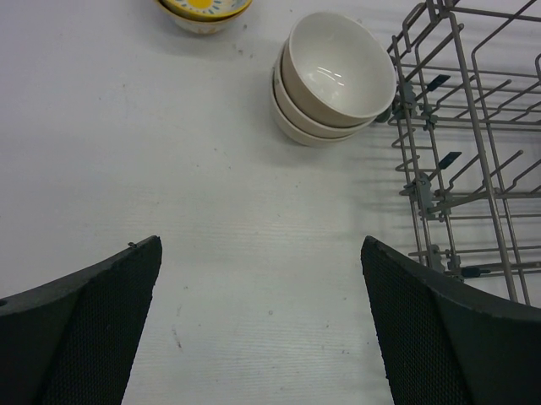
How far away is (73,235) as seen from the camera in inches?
12.72

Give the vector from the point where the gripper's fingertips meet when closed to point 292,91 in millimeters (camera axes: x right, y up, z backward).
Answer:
(24, 128, -152)

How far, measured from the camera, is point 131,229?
0.336 meters

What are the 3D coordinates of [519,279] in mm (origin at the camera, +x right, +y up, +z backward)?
(310, -95, -415)

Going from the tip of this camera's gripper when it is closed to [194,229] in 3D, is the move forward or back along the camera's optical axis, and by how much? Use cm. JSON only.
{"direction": "forward", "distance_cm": 20.1}

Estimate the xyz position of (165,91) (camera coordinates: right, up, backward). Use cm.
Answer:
(-12.6, 13.0, -37.4)

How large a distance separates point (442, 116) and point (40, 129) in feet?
1.592

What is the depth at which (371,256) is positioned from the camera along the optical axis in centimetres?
13.4

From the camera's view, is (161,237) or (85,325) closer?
(85,325)

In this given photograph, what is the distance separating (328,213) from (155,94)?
240mm

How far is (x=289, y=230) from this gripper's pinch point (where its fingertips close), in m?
0.224

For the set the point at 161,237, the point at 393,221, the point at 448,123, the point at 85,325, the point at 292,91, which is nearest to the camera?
the point at 85,325

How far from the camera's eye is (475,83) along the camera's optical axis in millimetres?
473

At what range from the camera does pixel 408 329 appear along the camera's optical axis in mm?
98

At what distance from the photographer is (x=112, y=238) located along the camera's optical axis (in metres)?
0.330

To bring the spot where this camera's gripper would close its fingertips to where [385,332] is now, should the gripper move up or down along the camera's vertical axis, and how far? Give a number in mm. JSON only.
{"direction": "down", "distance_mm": 22}

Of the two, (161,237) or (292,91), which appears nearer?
(292,91)

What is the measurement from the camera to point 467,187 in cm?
42.9

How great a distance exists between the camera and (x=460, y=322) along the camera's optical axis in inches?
2.81

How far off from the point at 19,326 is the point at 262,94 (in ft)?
1.216

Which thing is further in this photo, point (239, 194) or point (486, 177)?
point (239, 194)

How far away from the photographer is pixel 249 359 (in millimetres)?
333

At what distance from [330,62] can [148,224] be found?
25.7 cm

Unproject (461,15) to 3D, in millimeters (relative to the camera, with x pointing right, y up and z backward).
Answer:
(281, 288, -494)

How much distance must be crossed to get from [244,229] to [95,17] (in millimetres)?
299

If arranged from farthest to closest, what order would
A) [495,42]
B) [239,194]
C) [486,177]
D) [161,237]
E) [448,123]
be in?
[495,42], [448,123], [239,194], [161,237], [486,177]

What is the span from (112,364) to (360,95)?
327 mm
